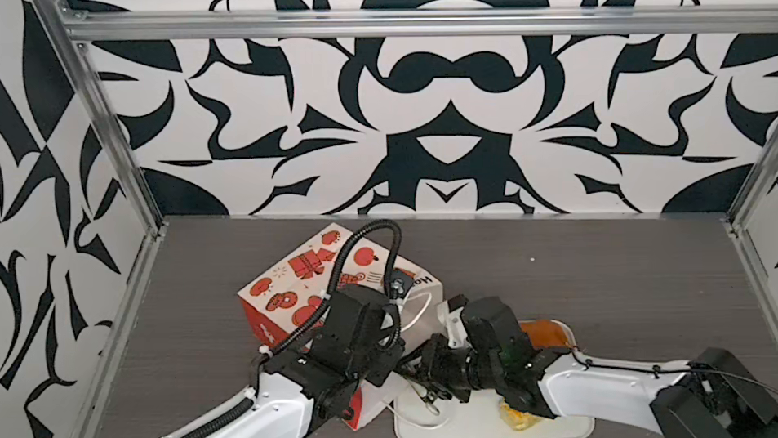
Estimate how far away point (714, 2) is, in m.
0.95
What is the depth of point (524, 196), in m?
1.25
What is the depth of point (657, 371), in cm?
58.5
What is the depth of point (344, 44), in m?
1.01
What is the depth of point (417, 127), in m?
1.12
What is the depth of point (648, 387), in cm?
56.7
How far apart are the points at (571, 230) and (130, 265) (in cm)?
88.4
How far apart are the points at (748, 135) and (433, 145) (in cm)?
58.2
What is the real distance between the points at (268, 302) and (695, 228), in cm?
84.7
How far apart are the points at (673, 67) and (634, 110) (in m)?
0.10
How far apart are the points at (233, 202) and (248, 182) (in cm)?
6.7
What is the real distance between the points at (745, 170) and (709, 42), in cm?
30.0
